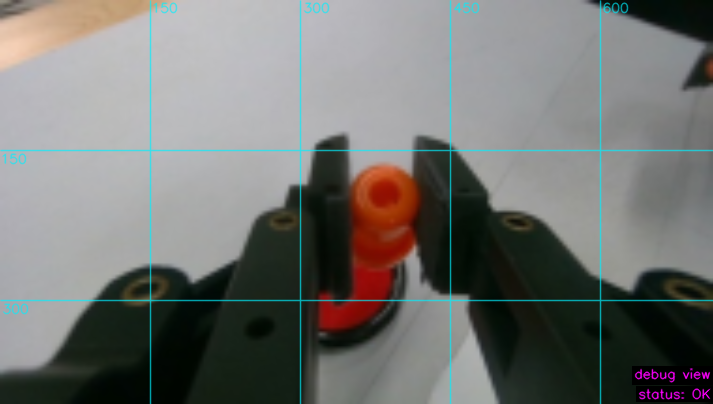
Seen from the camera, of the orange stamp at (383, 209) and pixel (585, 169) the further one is pixel (585, 169).
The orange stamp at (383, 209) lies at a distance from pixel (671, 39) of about 0.41 m.
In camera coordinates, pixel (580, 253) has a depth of 0.19 m.
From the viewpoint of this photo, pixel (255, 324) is 0.05 m away.
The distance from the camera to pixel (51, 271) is 0.16 m.
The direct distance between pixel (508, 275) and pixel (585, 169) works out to 0.21 m.
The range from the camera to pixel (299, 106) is 0.24 m.
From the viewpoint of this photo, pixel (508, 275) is 0.07 m away.
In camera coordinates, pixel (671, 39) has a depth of 0.35 m.
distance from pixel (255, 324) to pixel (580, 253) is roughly 0.20 m
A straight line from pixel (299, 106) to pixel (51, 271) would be 0.16 m long.
